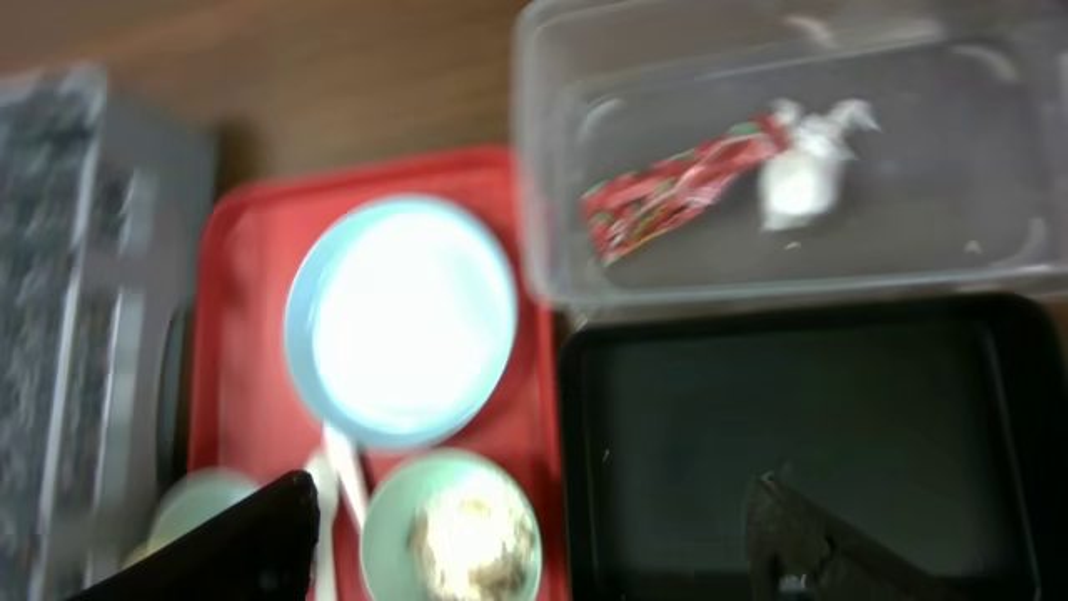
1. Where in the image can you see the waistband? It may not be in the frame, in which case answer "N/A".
N/A
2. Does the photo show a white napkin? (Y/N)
Y
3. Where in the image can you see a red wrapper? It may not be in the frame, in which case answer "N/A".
(x=678, y=176)
